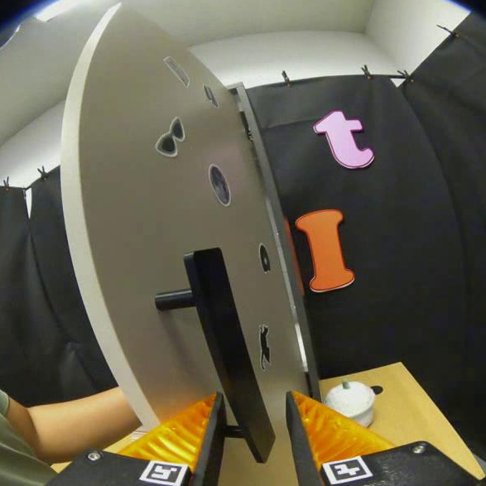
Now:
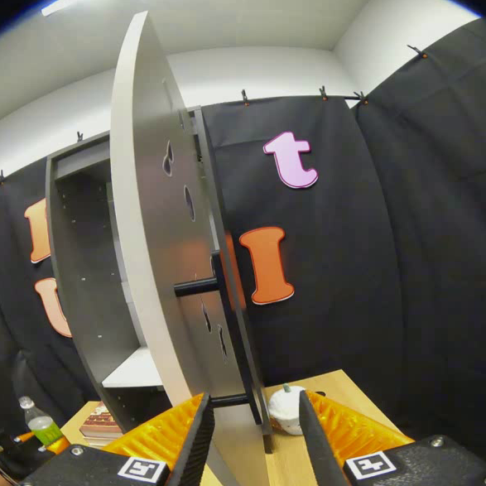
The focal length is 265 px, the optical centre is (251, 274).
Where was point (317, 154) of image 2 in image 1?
[370, 133]
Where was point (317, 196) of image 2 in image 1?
[374, 177]
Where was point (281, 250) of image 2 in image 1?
[340, 234]
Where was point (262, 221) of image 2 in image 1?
[319, 204]
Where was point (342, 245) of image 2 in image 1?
[404, 229]
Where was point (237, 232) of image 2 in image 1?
[293, 215]
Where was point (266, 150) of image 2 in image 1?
[316, 130]
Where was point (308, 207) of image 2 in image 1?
[366, 188]
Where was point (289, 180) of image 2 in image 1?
[344, 160]
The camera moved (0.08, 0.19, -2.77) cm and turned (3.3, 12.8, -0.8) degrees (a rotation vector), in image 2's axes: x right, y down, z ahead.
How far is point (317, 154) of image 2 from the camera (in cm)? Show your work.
Match in image 1: (370, 133)
Lens distortion: too large to triangulate
Estimated depth ≈ 68.3 cm
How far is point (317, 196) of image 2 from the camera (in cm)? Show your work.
Match in image 1: (374, 177)
Lens distortion: too large to triangulate
Estimated depth ≈ 70.1 cm
